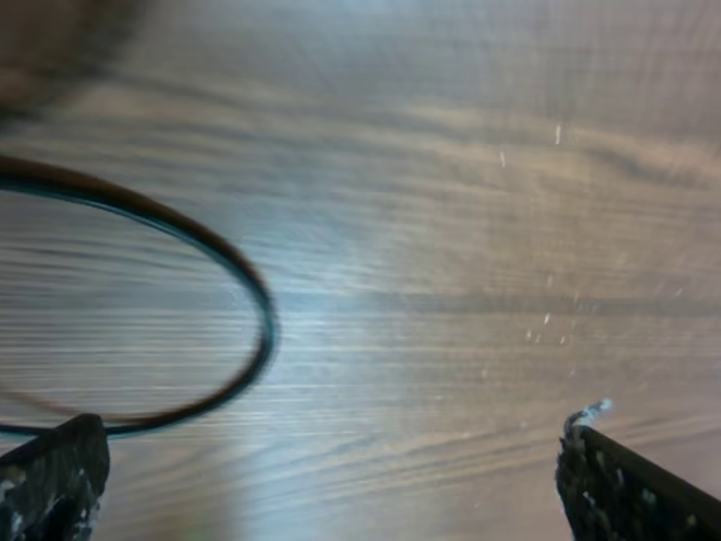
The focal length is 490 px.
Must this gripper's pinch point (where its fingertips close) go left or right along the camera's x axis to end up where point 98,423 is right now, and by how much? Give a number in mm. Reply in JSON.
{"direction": "left", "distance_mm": 45}

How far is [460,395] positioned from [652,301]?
0.097 m

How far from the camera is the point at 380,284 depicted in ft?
0.604

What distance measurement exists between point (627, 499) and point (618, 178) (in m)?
0.134

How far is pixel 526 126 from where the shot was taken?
15.7cm

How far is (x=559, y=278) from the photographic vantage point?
20.3 cm

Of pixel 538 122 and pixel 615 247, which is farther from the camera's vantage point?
pixel 615 247

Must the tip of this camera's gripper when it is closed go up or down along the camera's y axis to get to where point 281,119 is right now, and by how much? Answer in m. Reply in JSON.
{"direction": "up", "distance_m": 0.077}

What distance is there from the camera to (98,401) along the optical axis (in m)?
0.188

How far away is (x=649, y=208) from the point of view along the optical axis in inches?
7.49

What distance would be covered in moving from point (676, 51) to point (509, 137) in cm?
5.6

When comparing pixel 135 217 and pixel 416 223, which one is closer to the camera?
pixel 135 217

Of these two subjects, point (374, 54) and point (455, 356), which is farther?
point (455, 356)

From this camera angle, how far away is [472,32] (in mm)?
136

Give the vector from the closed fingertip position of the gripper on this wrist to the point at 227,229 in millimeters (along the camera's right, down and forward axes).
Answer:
(-38, -47, 60)

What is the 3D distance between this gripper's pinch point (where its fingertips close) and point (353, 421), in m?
0.142

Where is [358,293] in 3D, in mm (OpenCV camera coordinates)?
(-1, 9, 184)

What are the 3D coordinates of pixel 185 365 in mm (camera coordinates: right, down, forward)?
(-68, 37, 187)

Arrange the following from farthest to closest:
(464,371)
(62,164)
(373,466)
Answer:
(373,466)
(464,371)
(62,164)

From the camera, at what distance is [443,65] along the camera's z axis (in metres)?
0.139

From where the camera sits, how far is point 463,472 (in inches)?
11.19

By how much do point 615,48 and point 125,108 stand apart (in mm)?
142

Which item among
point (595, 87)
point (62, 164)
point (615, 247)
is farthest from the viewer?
point (615, 247)

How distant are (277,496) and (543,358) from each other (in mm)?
155

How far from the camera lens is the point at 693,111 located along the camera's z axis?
0.168 meters

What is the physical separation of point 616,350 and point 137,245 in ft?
0.729

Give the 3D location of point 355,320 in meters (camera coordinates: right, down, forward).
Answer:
(-0.002, 0.020, 0.192)
